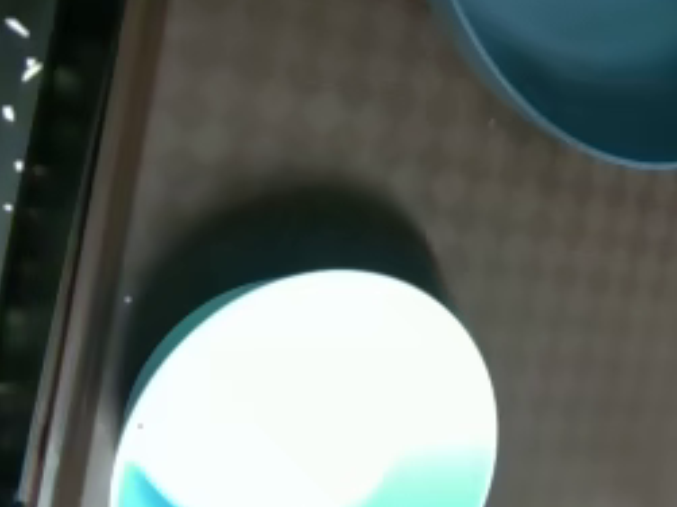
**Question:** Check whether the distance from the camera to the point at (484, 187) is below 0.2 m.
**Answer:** Nope.

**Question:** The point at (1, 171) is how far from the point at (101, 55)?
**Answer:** Approximately 0.044 m.

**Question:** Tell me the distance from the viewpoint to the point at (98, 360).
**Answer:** Approximately 0.272 m.

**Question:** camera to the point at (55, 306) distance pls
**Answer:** Approximately 0.250 m.

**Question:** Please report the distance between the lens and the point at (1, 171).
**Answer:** Approximately 0.254 m.

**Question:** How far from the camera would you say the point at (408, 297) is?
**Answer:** Approximately 0.261 m.

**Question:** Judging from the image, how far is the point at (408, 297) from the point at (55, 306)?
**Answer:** Approximately 0.099 m.

